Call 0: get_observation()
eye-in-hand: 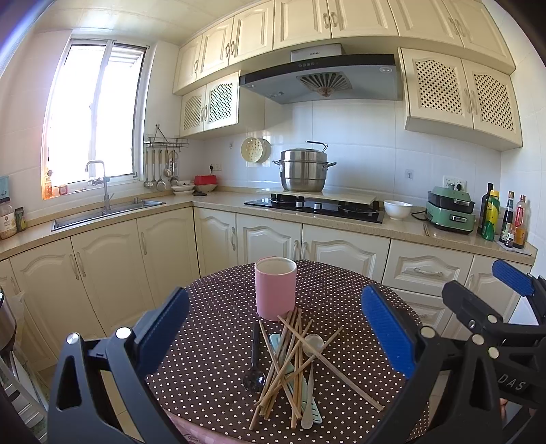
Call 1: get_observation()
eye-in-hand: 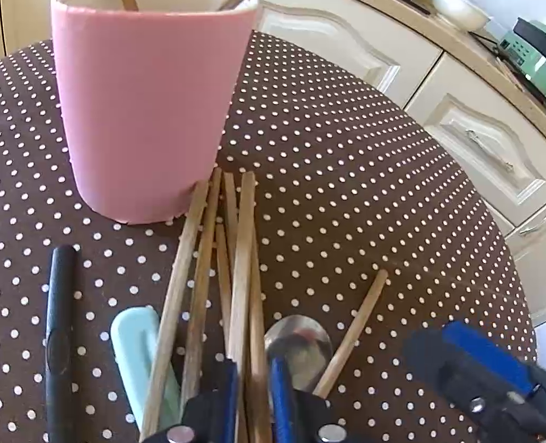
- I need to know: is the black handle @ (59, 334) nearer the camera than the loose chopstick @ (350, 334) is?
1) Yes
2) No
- 1
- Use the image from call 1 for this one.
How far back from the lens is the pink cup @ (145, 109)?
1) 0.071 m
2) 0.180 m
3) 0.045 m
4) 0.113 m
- 4
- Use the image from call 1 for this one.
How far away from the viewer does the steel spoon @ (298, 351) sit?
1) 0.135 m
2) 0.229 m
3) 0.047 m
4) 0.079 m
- 1
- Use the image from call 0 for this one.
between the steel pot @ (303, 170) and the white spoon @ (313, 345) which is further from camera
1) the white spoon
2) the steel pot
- 2
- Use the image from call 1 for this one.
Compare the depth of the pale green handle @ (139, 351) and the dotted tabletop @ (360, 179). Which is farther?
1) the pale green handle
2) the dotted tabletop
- 2
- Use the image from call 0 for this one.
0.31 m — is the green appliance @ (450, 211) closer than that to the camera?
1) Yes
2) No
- 2
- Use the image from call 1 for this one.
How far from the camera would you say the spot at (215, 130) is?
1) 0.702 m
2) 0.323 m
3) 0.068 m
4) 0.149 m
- 4
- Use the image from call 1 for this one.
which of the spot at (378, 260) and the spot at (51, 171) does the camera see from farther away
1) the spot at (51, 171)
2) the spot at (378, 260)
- 2
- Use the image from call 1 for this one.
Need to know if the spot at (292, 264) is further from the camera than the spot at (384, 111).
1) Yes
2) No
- 2
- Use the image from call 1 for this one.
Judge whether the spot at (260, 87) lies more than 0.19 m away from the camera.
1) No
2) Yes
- 2
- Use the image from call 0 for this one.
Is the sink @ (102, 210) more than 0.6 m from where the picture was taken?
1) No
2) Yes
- 2
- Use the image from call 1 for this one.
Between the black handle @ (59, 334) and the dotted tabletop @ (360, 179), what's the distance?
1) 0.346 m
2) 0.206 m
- 2
